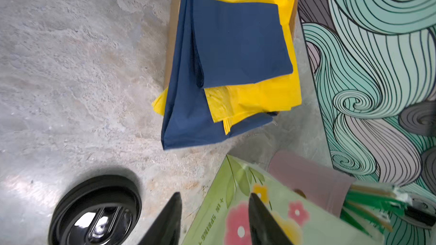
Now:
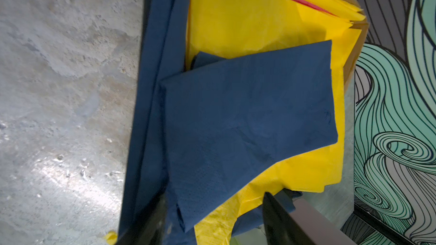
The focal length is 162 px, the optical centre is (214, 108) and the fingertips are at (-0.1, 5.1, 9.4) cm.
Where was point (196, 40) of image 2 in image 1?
out of view
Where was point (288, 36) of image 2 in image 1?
out of view
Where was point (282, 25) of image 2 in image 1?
out of view
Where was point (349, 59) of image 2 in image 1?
[291, 19]
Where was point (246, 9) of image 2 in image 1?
out of view
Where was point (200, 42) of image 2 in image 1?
out of view
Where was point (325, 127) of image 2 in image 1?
[283, 59]
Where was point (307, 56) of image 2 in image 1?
[263, 11]
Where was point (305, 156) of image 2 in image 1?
[274, 85]
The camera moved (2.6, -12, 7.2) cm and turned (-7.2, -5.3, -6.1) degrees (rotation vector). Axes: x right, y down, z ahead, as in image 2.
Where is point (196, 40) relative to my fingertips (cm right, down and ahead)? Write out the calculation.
In image 1: out of view, so can't triangulate
Depth by eye ≈ 9.8 cm
Right of the camera ≈ -1.1 cm
Down from the camera ≈ -3.9 cm
Offset = (right, down, depth) - fingertips = (-1.1, -3.9, 9.8) - (-0.1, 5.1, 9.4) = (-1.0, -9.0, 0.4) cm
Would the fingertips close on that exact spot? no
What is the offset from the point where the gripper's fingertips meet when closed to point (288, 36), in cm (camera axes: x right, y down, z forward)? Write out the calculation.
In image 1: out of view, so can't triangulate
Depth by eye ≈ 15.2 cm
Right of the camera ≈ 6.9 cm
Down from the camera ≈ -6.3 cm
Offset = (right, down, depth) - fingertips = (6.9, -6.3, 15.2) - (-0.1, 5.1, 9.4) = (7.0, -11.4, 5.8) cm
Would the fingertips close on that exact spot? no
